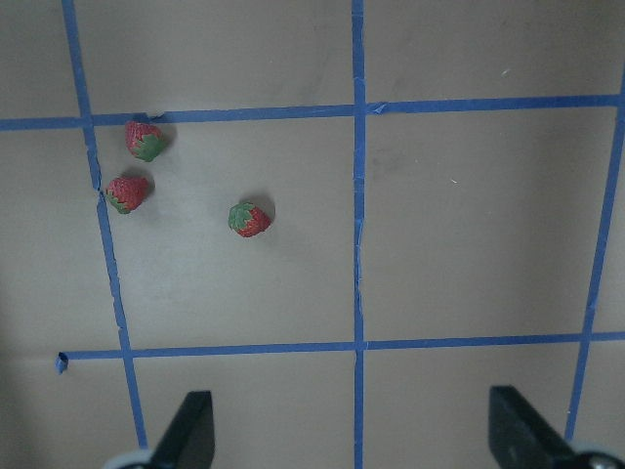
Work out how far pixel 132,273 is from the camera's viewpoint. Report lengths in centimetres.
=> 44.3 cm
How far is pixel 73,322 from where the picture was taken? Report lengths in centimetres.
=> 45.9 cm
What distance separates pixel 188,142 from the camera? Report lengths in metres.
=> 0.407 m
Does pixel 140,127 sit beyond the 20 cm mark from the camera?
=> yes
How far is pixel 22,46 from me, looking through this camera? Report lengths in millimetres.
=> 382 mm
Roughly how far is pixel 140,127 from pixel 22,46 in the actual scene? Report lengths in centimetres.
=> 12.2 cm
